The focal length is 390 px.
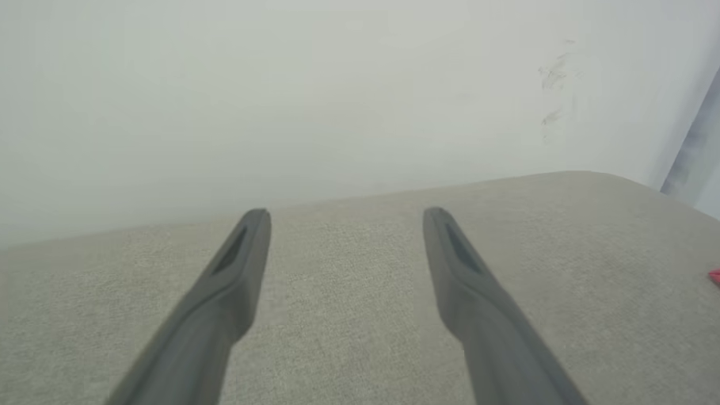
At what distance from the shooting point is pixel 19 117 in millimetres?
447

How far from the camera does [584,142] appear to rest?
2.737ft

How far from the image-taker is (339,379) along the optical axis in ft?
0.769

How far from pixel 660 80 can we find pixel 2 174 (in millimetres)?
1195

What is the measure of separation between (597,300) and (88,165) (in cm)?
59.3

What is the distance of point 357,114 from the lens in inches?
23.92

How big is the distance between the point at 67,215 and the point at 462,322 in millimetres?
609

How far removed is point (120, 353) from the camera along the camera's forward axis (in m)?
0.238

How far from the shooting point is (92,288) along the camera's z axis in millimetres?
292

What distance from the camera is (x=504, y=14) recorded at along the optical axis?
0.620m

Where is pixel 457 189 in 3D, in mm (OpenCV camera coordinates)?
(124, -18, 500)

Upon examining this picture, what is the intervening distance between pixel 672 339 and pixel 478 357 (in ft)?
0.998

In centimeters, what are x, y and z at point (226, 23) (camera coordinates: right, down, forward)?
(-16.9, -22.6, 47.9)

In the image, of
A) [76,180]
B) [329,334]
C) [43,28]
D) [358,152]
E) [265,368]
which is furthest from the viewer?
[358,152]

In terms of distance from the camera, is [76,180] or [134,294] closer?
[134,294]

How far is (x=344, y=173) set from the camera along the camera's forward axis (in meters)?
0.648

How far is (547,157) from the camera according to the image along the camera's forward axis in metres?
0.816

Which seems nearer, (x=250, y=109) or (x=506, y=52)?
(x=250, y=109)

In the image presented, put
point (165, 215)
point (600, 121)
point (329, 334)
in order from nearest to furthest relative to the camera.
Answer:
point (329, 334) < point (165, 215) < point (600, 121)

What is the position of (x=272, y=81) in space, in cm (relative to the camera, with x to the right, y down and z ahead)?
(-12.2, -17.0, 53.5)

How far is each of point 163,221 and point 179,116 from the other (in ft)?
0.531

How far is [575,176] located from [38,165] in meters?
0.729

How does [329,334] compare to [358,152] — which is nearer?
[329,334]
